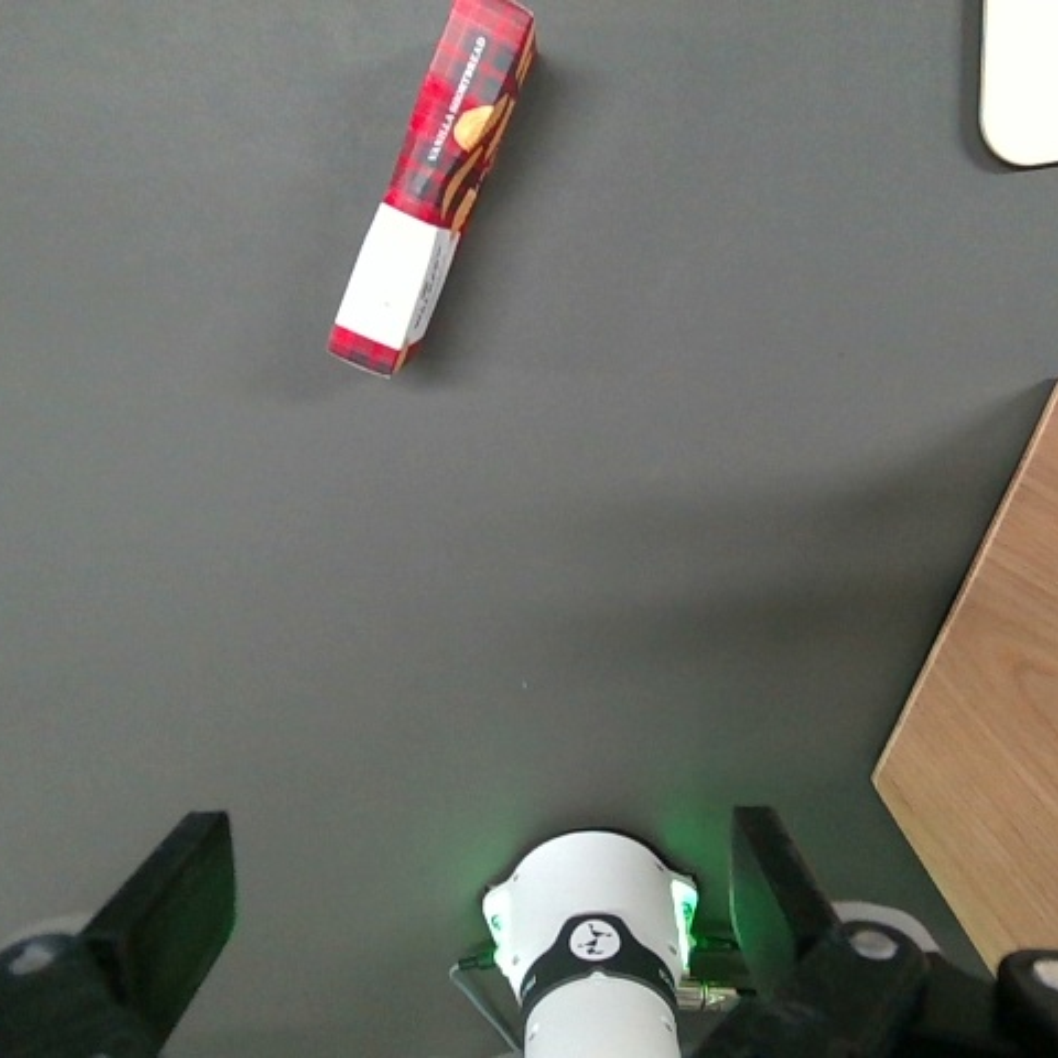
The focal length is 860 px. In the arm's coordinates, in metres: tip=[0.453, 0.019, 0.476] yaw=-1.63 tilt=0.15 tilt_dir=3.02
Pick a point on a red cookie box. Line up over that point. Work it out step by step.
Red cookie box: at (437, 190)
Where the gripper would land: (523, 408)
Gap right in the image: about -0.043 m
Gap up in the image: about 0.138 m
Image right, in the arm's axes = (cos(yaw), sin(yaw)) = (cos(-1.63), sin(-1.63)) = (-0.059, -0.998)
Image up, in the arm's axes = (-sin(yaw), cos(yaw)) = (0.998, -0.059)
Move = gap right * image right + gap up * image up = -0.043 * (-0.059, -0.998) + 0.138 * (0.998, -0.059) = (0.140, 0.035) m
Goal = tip + move = (0.453, 0.019) + (0.140, 0.035) = (0.593, 0.054) m
Distance to move = sqrt(0.140^2 + 0.035^2) = 0.144 m
Lined up before the move (within 0.02 m)? 0.144 >= 0.02, so no
